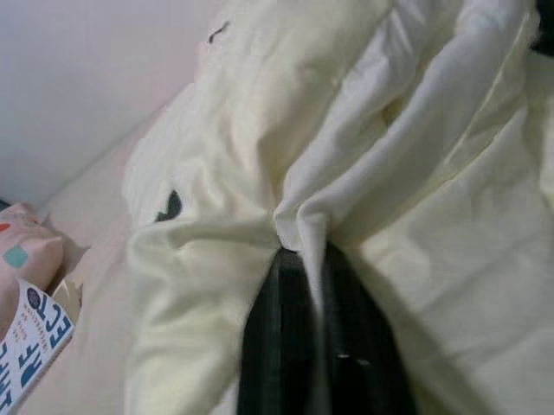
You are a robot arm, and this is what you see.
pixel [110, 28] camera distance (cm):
87.0
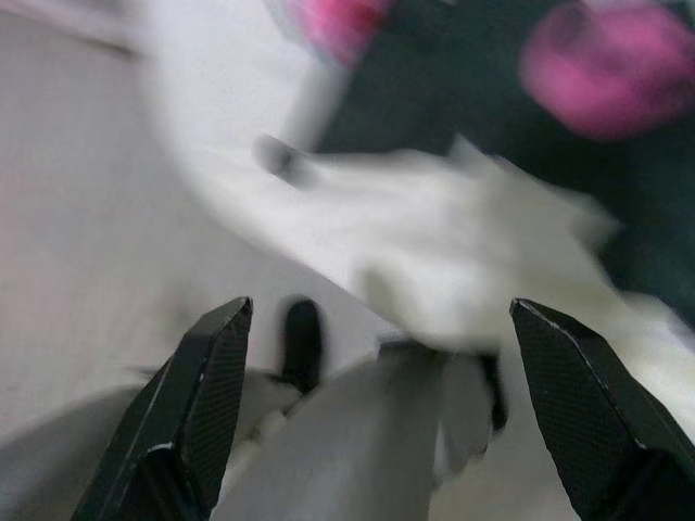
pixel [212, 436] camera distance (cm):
7.9
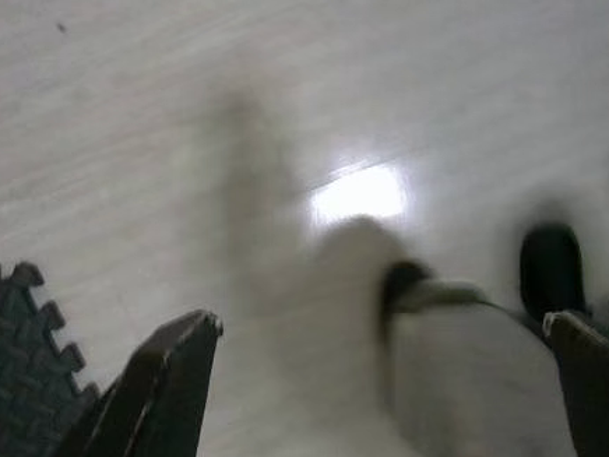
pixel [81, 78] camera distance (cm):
60.9
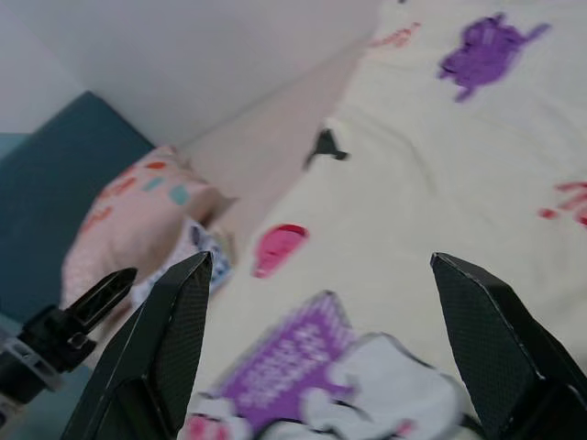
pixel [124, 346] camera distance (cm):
7.0
